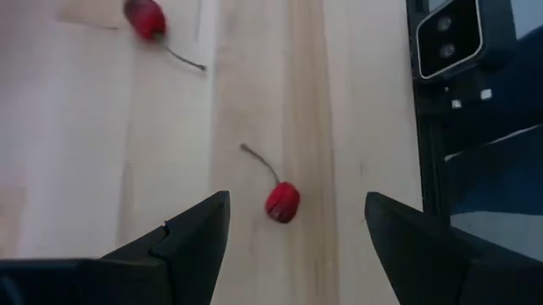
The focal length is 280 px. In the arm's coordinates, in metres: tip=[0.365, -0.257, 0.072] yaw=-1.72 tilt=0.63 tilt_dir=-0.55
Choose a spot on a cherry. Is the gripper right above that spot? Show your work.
Cherry: at (282, 202)
Going straight down, the gripper lands at: (271, 207)
Gap right in the picture: about 0.005 m
Gap up in the picture: about 0.003 m
Picture right, in the arm's axes = (cos(yaw), sin(yaw)) = (cos(-1.72), sin(-1.72)) = (-0.149, -0.989)
Picture up, in the arm's axes = (-sin(yaw), cos(yaw)) = (0.989, -0.149)
Move = gap right * picture right + gap up * picture up = 0.005 * (-0.149, -0.989) + 0.003 * (0.989, -0.149) = (0.002, -0.005) m
Goal = tip + move = (0.365, -0.257) + (0.002, -0.005) = (0.367, -0.262) m
Distance to move = sqrt(0.002^2 + (-0.005)^2) = 0.005 m
Lined up (within 0.02 m)? 0.005 < 0.02, so yes
